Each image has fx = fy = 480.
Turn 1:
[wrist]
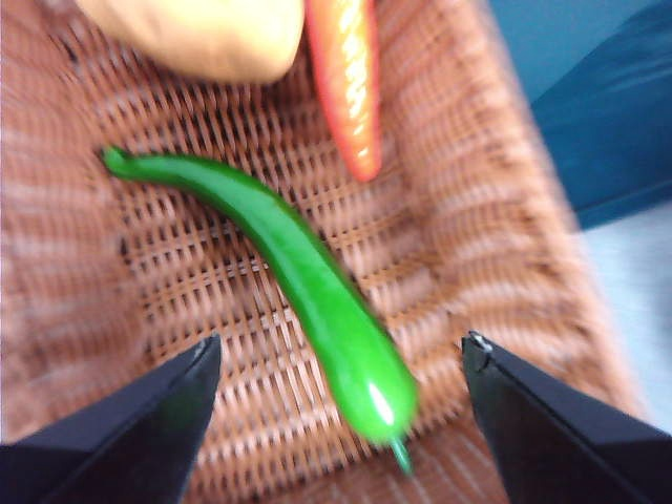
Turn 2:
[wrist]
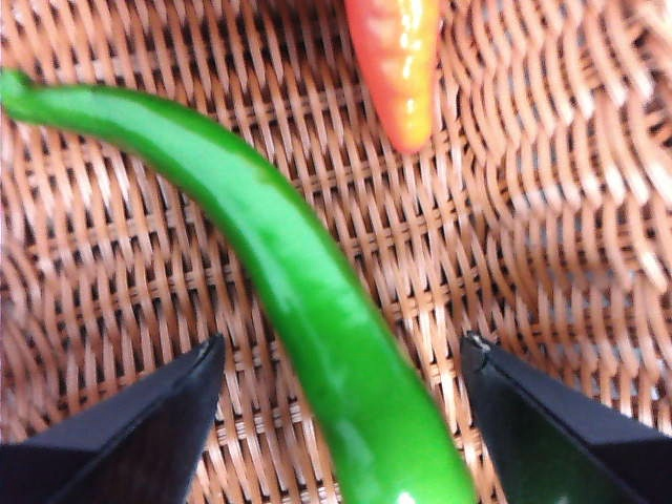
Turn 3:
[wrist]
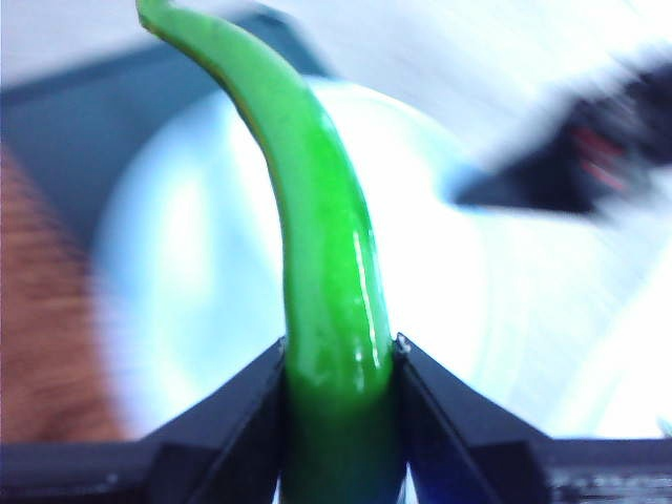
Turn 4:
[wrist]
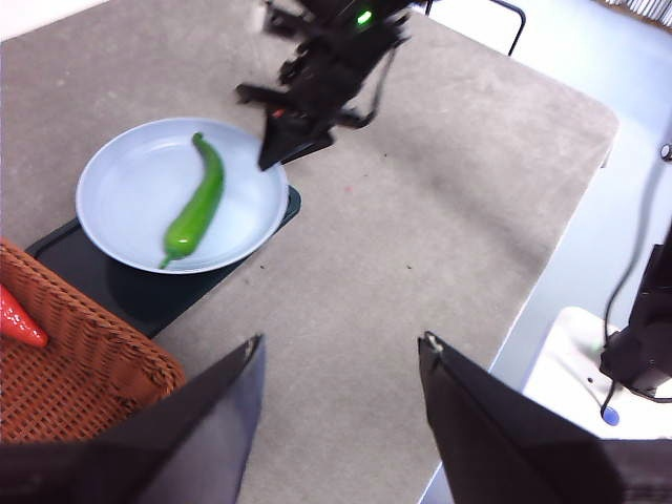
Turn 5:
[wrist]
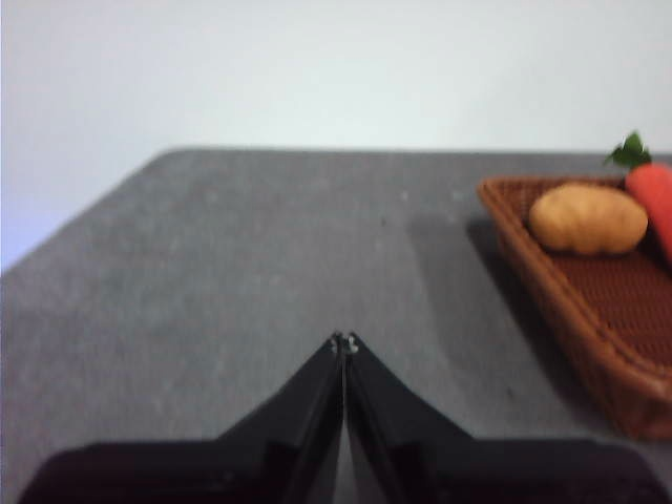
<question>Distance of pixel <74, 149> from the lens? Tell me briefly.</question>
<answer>About 29.9 inches from the camera.</answer>
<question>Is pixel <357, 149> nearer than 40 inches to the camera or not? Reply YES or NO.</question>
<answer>YES</answer>
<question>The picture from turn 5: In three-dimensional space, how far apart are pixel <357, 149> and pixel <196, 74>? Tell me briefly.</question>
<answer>Approximately 10.3 inches.</answer>
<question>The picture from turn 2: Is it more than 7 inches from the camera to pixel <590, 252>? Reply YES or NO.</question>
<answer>NO</answer>
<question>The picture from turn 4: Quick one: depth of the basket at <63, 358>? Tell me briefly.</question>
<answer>16.8 inches or so.</answer>
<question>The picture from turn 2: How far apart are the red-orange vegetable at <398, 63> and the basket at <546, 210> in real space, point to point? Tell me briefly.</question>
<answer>~2.4 inches</answer>
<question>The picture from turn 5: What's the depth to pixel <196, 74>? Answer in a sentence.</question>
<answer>It's 27.8 inches away.</answer>
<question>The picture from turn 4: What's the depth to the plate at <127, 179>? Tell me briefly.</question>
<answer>About 21.1 inches.</answer>
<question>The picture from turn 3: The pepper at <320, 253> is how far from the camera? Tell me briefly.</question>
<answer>Around 4.2 inches.</answer>
